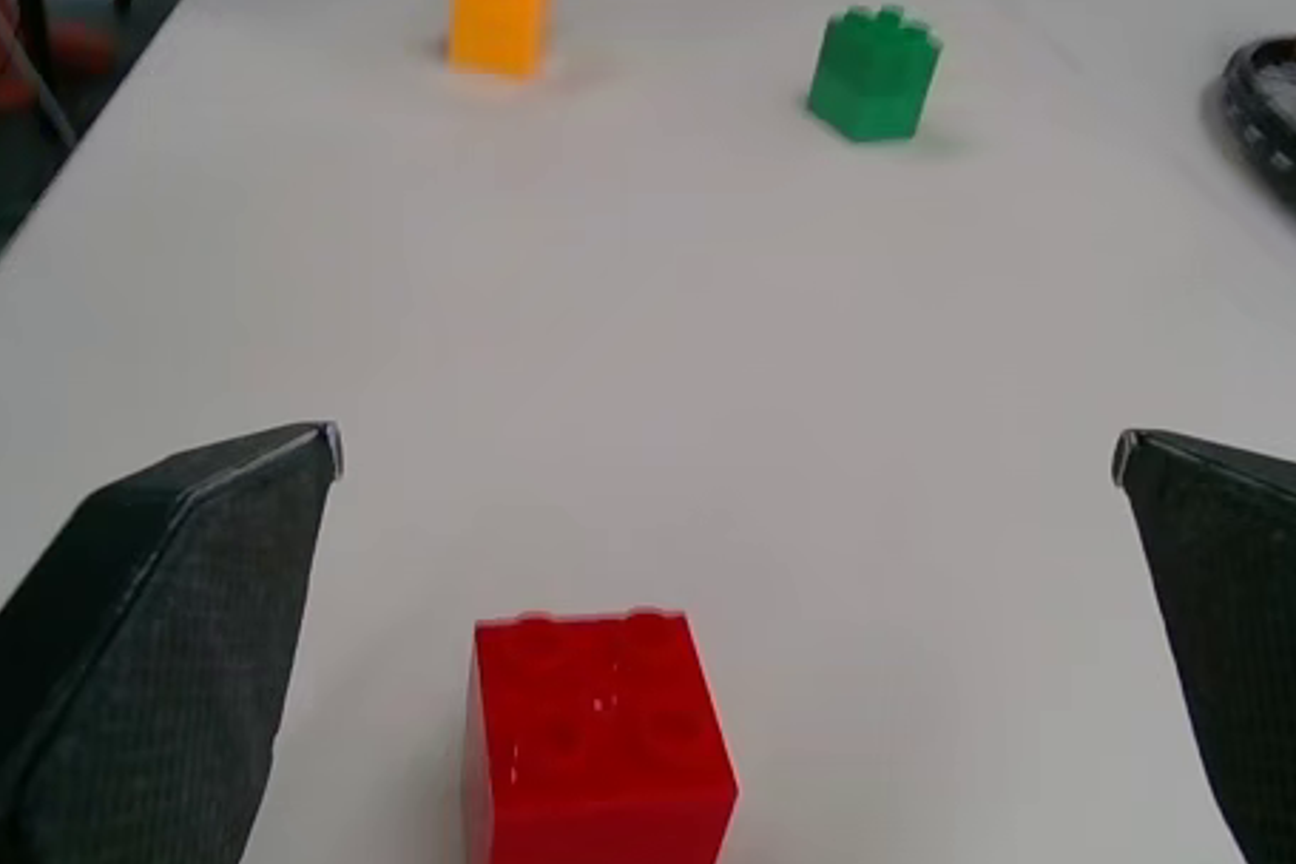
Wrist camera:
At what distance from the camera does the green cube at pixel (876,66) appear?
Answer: 15.2in.
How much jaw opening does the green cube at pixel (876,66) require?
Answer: 1.6in.
